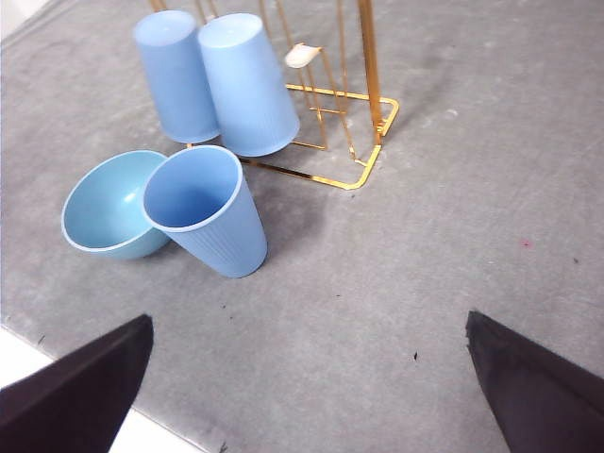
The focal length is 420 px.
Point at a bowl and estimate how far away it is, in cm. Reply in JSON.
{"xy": [104, 222], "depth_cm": 44.8}
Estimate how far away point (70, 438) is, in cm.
8.7
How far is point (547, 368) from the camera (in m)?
0.087
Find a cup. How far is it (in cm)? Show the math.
Location: (198, 200)
Opposite edges: (161, 166), (266, 242)
Span in pixels = sqrt((266 - 161)^2 + (242 - 166)^2) = 130 px
True span ≈ 11.2 cm
Distance = focal length * true span / span in pixels = 420 * 11.2 / 130 = 36.2 cm
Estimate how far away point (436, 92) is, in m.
0.474
